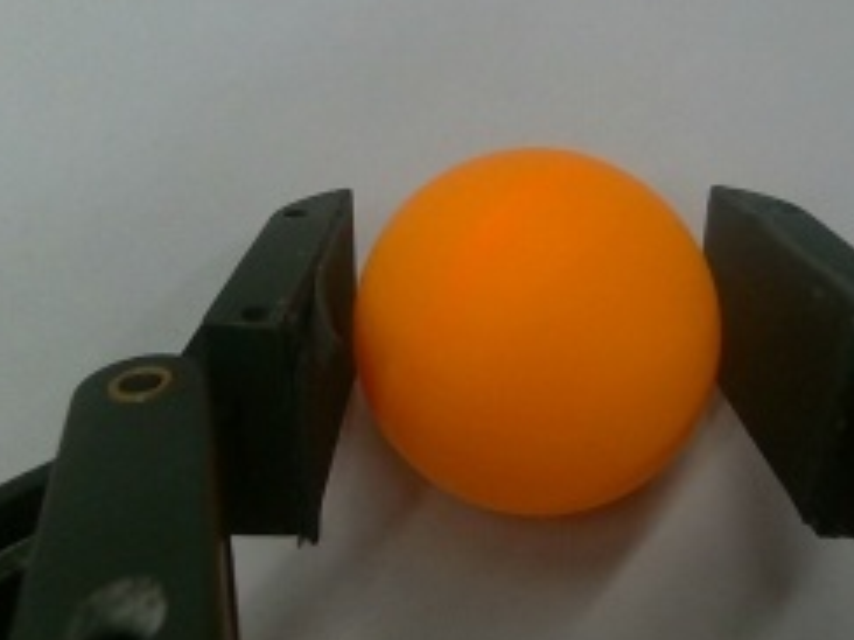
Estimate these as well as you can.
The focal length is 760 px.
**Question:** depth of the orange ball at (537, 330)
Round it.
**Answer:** approximately 8 cm

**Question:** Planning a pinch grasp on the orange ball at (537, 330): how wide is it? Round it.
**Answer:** approximately 4 cm

